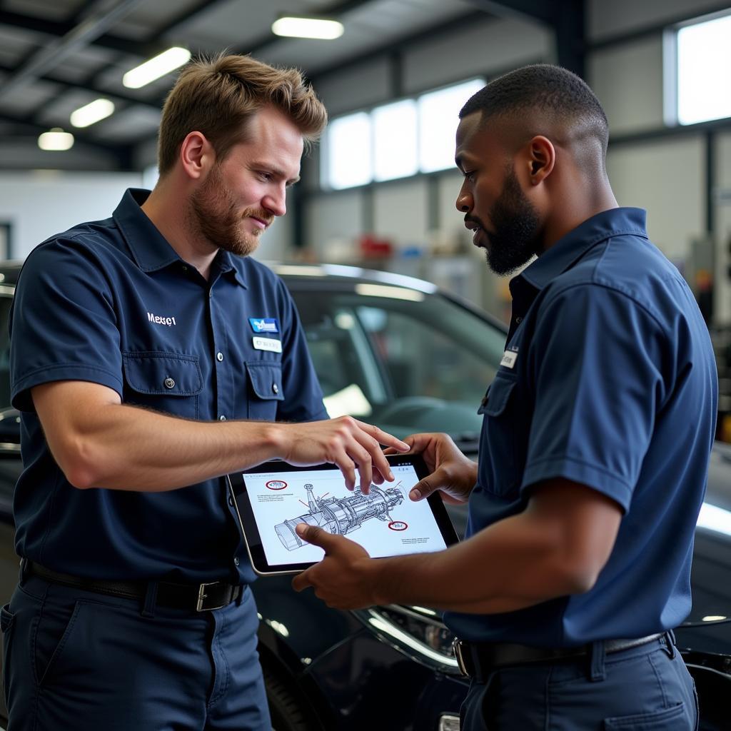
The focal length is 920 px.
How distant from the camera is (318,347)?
3.06m

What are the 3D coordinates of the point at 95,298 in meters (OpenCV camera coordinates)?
(-0.45, -0.11, 1.55)

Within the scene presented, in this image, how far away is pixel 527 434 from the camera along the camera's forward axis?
124 centimetres

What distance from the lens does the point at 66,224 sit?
516 inches

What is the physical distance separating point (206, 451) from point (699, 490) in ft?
2.37

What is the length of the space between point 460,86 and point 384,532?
34.7ft

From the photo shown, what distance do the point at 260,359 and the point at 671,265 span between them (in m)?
0.85

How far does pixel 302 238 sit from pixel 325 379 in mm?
12097

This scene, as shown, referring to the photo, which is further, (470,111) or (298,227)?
(298,227)

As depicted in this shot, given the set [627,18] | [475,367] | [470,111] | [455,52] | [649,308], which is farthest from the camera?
[455,52]

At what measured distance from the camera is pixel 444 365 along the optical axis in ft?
11.0

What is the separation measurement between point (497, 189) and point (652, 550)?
535 millimetres

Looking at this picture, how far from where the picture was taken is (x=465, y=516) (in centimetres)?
211

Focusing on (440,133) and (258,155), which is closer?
(258,155)

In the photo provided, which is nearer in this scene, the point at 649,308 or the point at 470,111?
the point at 649,308

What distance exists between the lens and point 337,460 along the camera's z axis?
147 cm

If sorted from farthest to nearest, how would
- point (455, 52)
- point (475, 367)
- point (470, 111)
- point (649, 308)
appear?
point (455, 52)
point (475, 367)
point (470, 111)
point (649, 308)

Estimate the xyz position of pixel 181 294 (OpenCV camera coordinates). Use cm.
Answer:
(-34, -13, 173)

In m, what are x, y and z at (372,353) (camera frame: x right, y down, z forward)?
(0.02, -0.04, 3.31)

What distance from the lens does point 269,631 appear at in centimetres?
202

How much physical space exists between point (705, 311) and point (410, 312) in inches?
223

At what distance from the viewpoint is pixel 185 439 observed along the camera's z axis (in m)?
1.42

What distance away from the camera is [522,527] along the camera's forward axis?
42.8 inches
